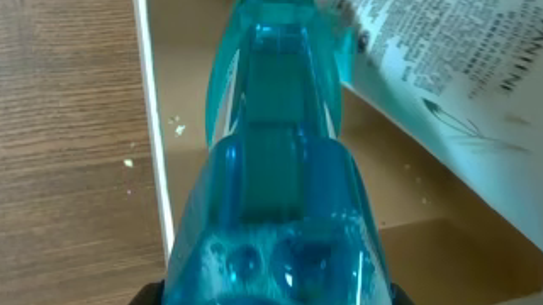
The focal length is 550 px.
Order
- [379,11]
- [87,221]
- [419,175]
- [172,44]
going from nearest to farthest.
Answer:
[379,11] < [172,44] < [87,221] < [419,175]

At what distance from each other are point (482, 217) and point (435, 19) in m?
0.201

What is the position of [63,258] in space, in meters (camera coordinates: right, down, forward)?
(-0.114, 0.058, 0.306)

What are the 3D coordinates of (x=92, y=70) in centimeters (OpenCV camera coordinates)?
(-9.0, -4.2, 27.7)

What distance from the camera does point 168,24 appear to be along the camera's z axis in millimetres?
279

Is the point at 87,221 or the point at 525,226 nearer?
the point at 525,226

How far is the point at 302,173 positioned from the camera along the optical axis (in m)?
0.082

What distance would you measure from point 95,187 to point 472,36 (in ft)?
0.711

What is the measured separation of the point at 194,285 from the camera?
0.237ft

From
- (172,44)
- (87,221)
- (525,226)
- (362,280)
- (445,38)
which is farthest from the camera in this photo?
(87,221)

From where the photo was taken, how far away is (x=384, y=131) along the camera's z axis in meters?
0.332

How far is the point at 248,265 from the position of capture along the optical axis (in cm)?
7.1

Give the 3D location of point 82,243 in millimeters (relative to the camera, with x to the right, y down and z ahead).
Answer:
(-104, 49, 306)

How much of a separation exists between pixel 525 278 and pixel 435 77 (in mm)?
184

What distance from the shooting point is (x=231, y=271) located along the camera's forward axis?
0.233 ft

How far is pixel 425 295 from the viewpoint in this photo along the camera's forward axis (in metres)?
0.294

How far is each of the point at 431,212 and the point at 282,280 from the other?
30.6 centimetres

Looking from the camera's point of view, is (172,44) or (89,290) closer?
(172,44)

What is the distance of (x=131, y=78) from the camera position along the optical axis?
0.929 ft

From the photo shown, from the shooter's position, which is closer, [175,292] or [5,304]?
[175,292]

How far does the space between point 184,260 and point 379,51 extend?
0.125 metres

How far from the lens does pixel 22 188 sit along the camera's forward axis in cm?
28.9
